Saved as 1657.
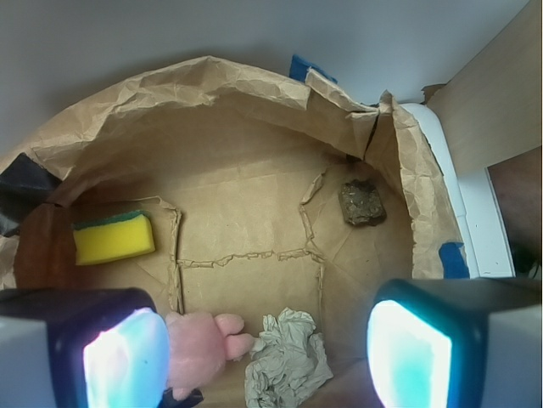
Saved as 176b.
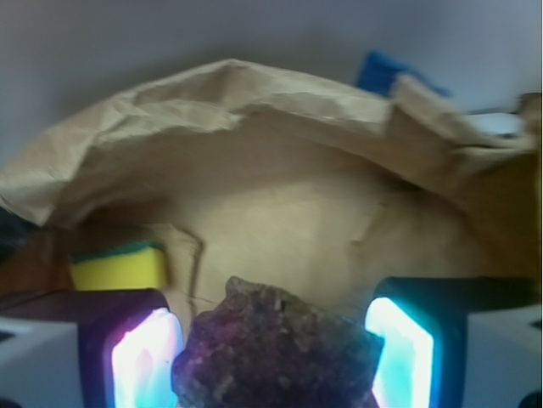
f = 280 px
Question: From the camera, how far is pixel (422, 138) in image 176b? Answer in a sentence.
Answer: The distance between the lens and pixel (422, 138) in image 176b is 7.6 centimetres.

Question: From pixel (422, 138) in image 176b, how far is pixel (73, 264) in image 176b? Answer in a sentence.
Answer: Pixel (422, 138) in image 176b and pixel (73, 264) in image 176b are 18.6 centimetres apart.

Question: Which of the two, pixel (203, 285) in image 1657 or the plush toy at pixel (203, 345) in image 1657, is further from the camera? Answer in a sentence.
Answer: Of pixel (203, 285) in image 1657 and the plush toy at pixel (203, 345) in image 1657, the one sitting further away is pixel (203, 285) in image 1657.

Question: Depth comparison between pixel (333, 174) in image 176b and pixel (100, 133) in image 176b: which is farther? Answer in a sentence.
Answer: Between pixel (100, 133) in image 176b and pixel (333, 174) in image 176b, the one that lies farther from the camera is pixel (333, 174) in image 176b.

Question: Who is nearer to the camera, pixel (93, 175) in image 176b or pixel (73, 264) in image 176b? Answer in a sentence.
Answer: Between pixel (93, 175) in image 176b and pixel (73, 264) in image 176b, the one more in the foreground is pixel (93, 175) in image 176b.

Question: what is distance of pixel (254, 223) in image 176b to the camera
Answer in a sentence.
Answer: Looking through the camera, pixel (254, 223) in image 176b is about 18.2 centimetres away.

